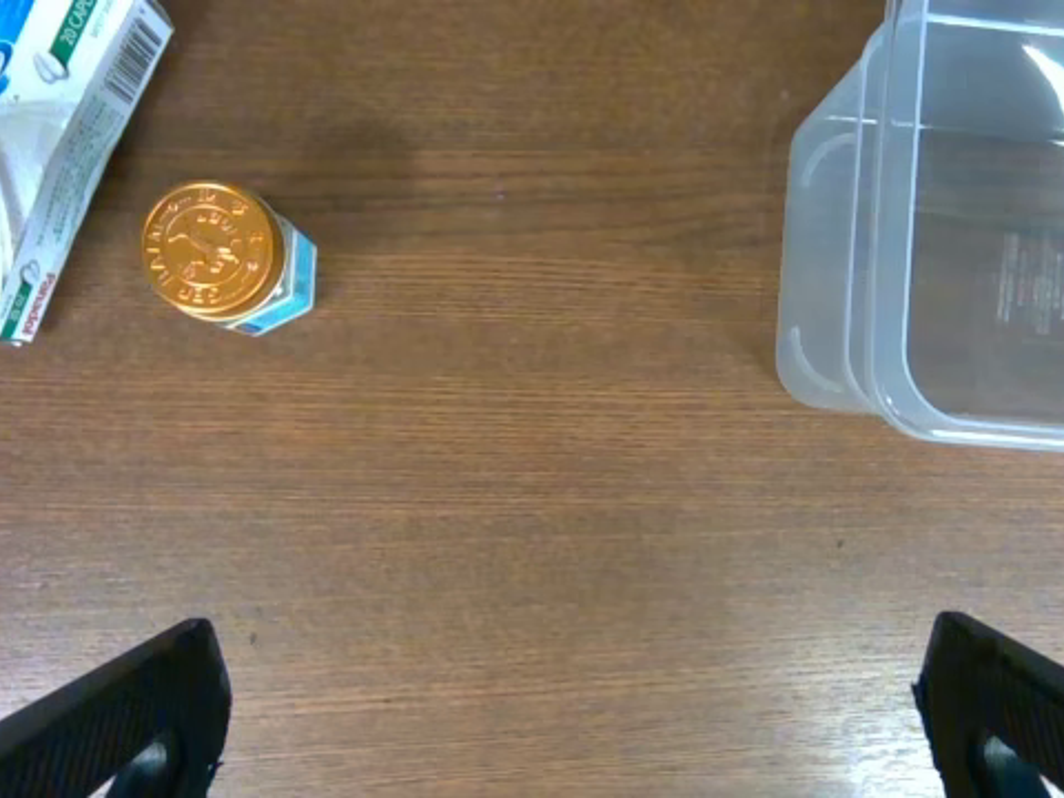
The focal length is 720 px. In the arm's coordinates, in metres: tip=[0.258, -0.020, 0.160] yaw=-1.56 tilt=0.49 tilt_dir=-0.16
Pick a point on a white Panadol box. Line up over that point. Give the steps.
White Panadol box: at (34, 67)
Spot straight below the gripper: (535, 505)
Error right in the picture ≈ -0.159 m
Error up in the picture ≈ 0.140 m
Picture right, in the arm's axes = (cos(yaw), sin(yaw)) = (cos(-1.56), sin(-1.56)) = (0.011, -1.000)
Picture up, in the arm's axes = (-sin(yaw), cos(yaw)) = (1.000, 0.011)
Move = error right × picture right + error up × picture up = -0.159 × (0.011, -1.000) + 0.140 × (1.000, 0.011) = (0.138, 0.161) m
New position = tip + move = (0.258, -0.020) + (0.138, 0.161) = (0.396, 0.141) m
Length of the move = √(0.138² + 0.161²) = 0.212 m
Lined up to begin with (within 0.02 m)? 0.212 ≥ 0.02, so no
